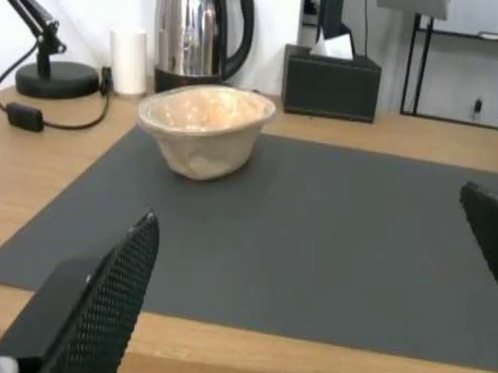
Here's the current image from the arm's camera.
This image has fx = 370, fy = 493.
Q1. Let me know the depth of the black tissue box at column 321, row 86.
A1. 77.3 cm.

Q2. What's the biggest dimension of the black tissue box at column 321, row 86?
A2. 20.4 cm.

